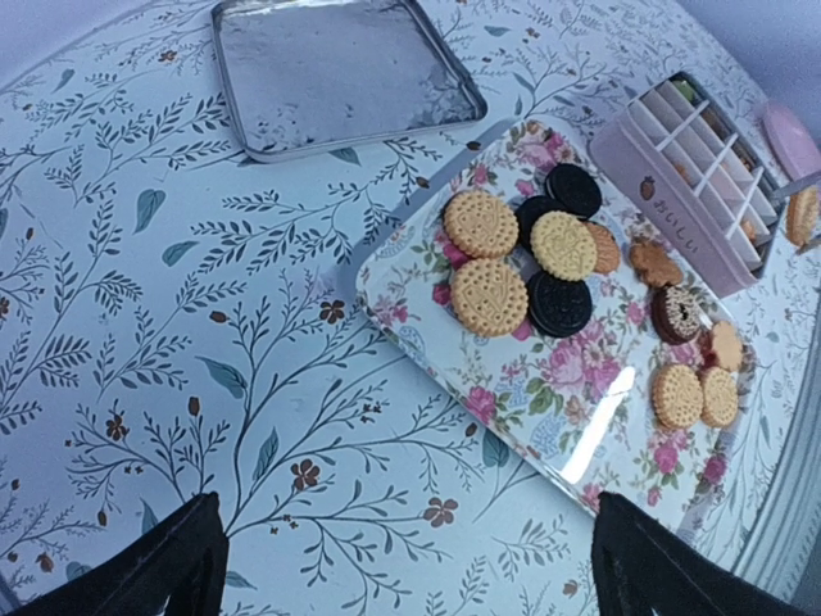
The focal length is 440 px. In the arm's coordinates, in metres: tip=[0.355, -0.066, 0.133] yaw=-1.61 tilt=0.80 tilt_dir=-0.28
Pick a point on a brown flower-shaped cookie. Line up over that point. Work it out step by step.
Brown flower-shaped cookie: pixel (657, 270)
Where the gripper would land: (350, 480)
Gap right in the image ~ 0.223 m
Gap up in the image ~ 0.137 m
Image right, in the arm's axes = (cos(yaw), sin(yaw)) = (cos(-1.61), sin(-1.61)) = (-0.039, -0.999)
Image up, in the arm's axes = (-sin(yaw), cos(yaw)) = (0.999, -0.039)
Move = gap right * image right + gap up * image up = 0.223 * (-0.039, -0.999) + 0.137 * (0.999, -0.039) = (0.128, -0.228) m
New position = tip + move = (0.355, -0.066) + (0.128, -0.228) = (0.483, -0.294) m
Length of the move = sqrt(0.128**2 + (-0.228)**2) = 0.261 m
Lined up before moving (within 0.02 m)? 0.261 >= 0.02, so no
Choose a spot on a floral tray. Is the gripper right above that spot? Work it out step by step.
Floral tray: pixel (566, 401)
Where the gripper would land: (350, 480)
Gap right in the image ~ 0.130 m
Gap up in the image ~ 0.043 m
Image right, in the arm's axes = (cos(yaw), sin(yaw)) = (cos(-1.61), sin(-1.61)) = (-0.039, -0.999)
Image up, in the arm's axes = (-sin(yaw), cos(yaw)) = (0.999, -0.039)
Move = gap right * image right + gap up * image up = 0.130 * (-0.039, -0.999) + 0.043 * (0.999, -0.039) = (0.038, -0.132) m
New position = tip + move = (0.355, -0.066) + (0.038, -0.132) = (0.393, -0.198) m
Length of the move = sqrt(0.038**2 + (-0.132)**2) = 0.137 m
Lined up (within 0.02 m)? 0.137 >= 0.02, so no
